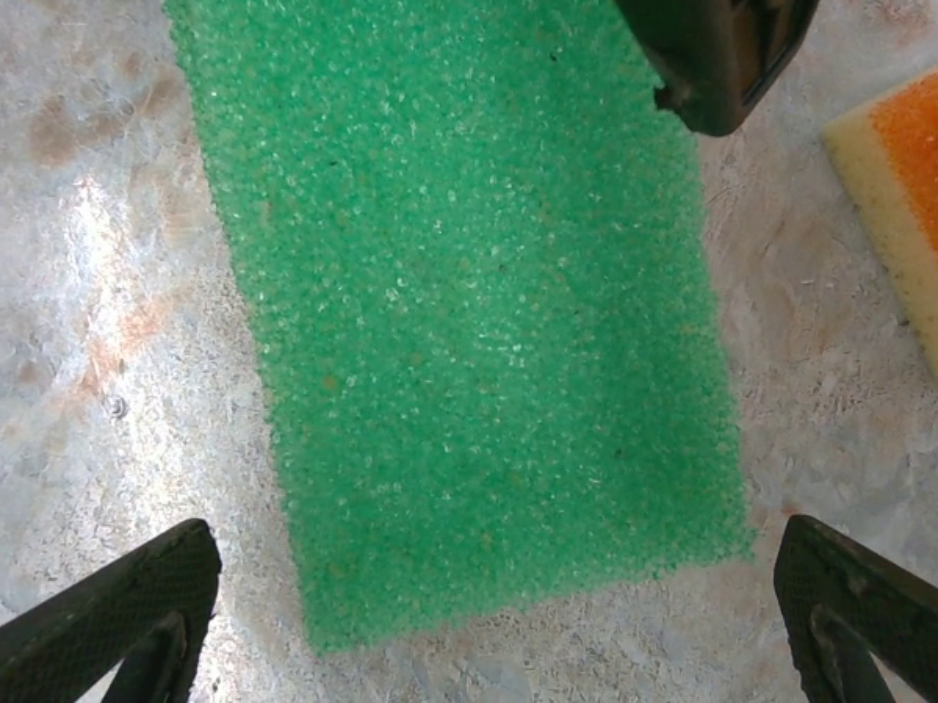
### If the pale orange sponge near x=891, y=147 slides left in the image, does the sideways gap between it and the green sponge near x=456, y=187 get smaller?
yes

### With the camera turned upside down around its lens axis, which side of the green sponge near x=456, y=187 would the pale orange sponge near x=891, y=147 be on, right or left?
left

